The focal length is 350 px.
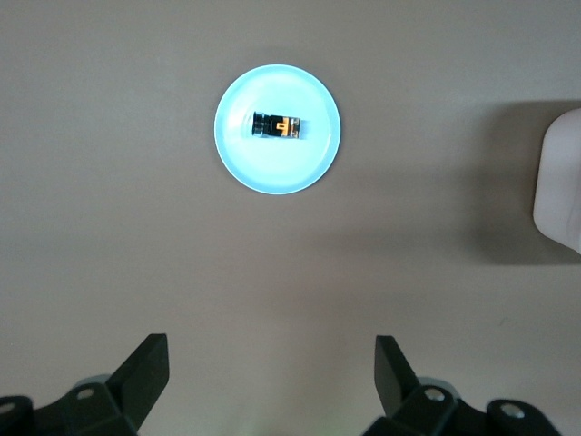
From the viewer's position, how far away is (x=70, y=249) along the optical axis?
1.876ft

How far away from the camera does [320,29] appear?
0.50 metres

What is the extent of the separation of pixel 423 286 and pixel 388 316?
78 mm

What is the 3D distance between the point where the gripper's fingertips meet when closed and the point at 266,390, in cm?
52.6

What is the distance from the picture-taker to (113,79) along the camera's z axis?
0.51 meters

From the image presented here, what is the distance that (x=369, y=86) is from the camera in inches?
20.37

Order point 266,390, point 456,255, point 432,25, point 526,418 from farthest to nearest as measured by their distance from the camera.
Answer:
point 266,390 → point 456,255 → point 432,25 → point 526,418

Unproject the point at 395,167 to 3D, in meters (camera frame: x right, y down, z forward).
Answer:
(0.158, -0.084, 0.543)

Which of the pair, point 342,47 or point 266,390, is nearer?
point 342,47

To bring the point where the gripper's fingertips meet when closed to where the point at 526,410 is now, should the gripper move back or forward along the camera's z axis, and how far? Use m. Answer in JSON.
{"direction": "back", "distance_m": 0.069}

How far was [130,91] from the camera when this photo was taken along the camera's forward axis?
518 millimetres

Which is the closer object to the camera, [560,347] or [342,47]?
[342,47]

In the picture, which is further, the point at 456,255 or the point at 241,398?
the point at 241,398

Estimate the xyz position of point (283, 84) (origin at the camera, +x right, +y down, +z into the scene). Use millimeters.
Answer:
(-14, -198, 509)

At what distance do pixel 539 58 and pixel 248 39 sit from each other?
424 mm

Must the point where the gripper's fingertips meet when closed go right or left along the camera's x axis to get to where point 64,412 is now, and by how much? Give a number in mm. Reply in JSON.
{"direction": "left", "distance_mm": 53}

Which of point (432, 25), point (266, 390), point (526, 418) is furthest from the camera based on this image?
point (266, 390)

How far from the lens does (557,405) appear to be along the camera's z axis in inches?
25.10

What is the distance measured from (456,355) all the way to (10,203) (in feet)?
2.58

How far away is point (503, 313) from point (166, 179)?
60.2 centimetres

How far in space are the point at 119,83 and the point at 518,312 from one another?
0.74 metres

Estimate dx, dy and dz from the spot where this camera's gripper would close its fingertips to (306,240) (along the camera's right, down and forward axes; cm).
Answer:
(3.1, -3.3, 40.5)

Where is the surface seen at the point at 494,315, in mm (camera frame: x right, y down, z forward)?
(344, 161, 598)

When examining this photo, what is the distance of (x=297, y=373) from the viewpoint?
0.62m

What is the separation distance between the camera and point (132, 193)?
0.55 meters

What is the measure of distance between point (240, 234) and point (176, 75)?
0.26 meters

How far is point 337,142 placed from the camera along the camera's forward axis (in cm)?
52.1
